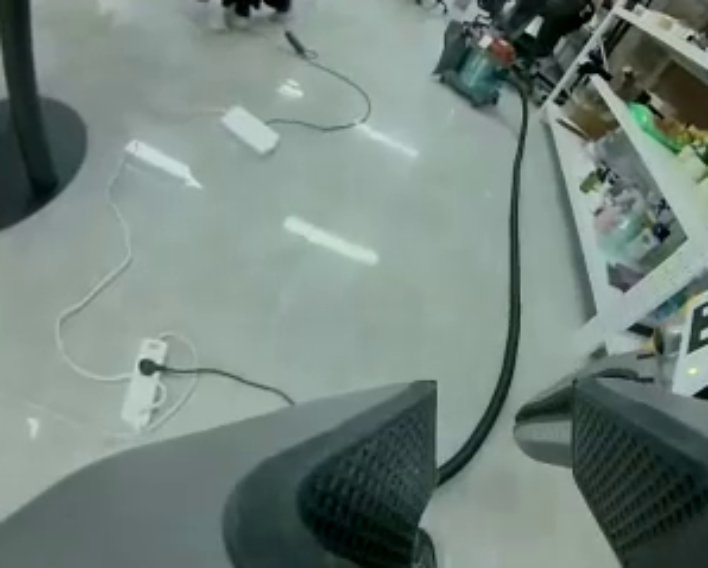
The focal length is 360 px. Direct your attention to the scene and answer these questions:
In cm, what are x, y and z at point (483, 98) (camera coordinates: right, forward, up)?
(77.0, 200.8, 119.7)

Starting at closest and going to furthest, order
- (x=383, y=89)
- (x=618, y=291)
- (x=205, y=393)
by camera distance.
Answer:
(x=205, y=393), (x=618, y=291), (x=383, y=89)

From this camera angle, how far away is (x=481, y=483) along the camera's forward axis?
83.4 cm

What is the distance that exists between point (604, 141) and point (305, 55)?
185.9 cm

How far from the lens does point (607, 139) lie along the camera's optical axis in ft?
5.57

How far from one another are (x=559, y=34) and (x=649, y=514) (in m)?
3.17

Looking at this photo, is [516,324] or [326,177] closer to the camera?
[516,324]

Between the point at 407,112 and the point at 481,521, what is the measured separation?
5.709 ft

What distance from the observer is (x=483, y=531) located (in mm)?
768

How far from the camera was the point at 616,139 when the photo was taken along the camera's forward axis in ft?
5.41

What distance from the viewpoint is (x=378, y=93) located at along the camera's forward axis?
1.75m

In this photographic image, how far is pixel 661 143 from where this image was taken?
108.8 cm

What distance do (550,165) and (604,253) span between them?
98.1cm

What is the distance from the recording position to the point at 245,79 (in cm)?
148.2

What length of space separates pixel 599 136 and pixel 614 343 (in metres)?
1.78

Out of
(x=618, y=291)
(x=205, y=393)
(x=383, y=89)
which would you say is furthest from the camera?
(x=383, y=89)

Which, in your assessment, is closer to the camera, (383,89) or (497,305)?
(497,305)

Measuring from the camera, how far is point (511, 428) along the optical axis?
0.93m

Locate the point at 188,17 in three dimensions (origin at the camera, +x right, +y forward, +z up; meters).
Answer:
(-0.972, 1.636, 1.279)

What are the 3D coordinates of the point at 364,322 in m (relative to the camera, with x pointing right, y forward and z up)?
(0.027, 1.024, -0.103)

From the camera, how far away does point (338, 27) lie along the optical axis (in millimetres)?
2124

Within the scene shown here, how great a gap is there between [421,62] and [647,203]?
186.8 centimetres

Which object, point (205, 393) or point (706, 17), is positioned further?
point (706, 17)
